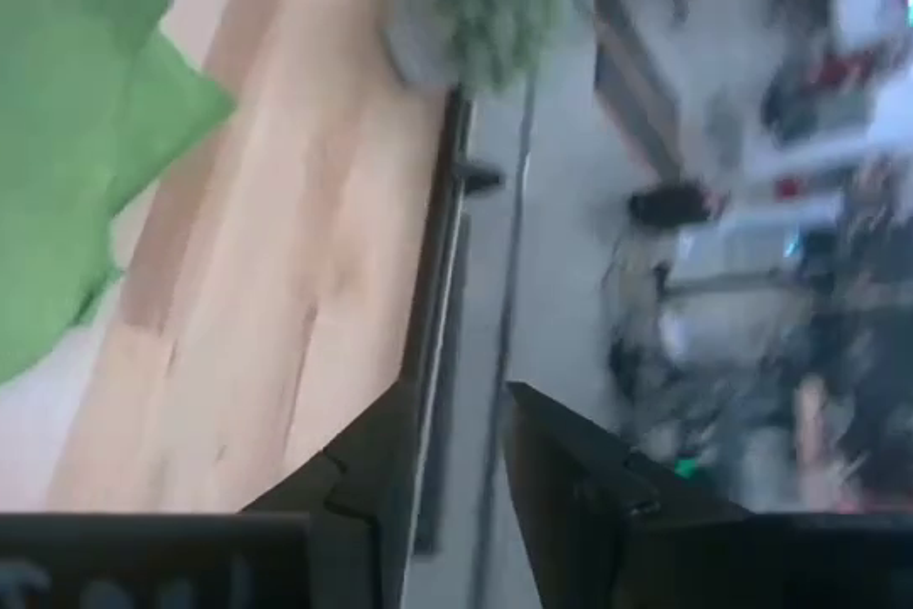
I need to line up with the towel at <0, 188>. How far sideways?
8.1 in to the left.
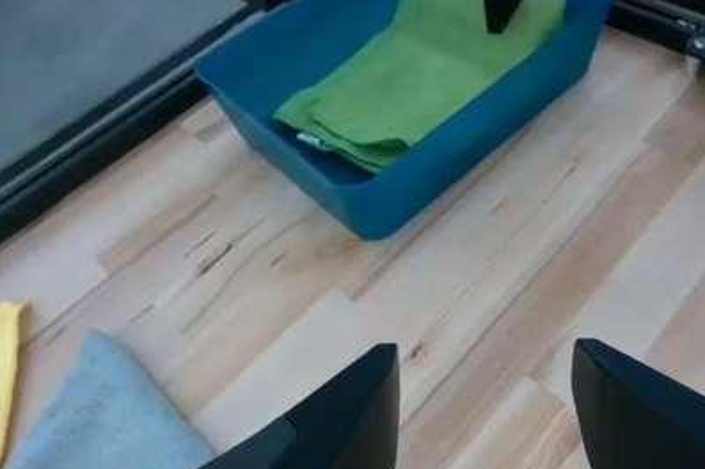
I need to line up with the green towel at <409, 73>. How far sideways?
1.1 in to the left.
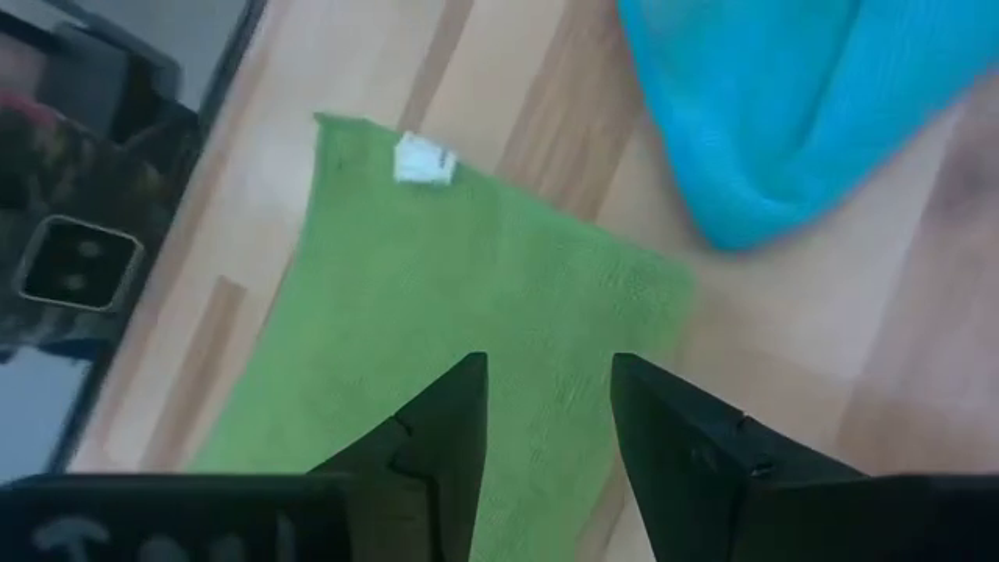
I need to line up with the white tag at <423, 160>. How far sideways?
1.5 in to the left.
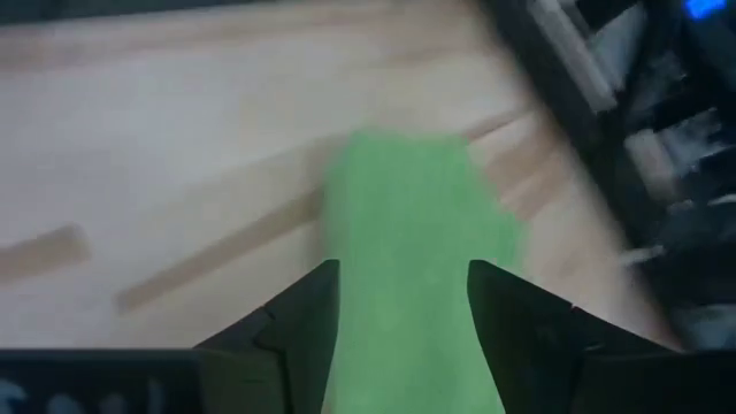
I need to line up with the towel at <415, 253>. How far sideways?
0.8 in to the right.
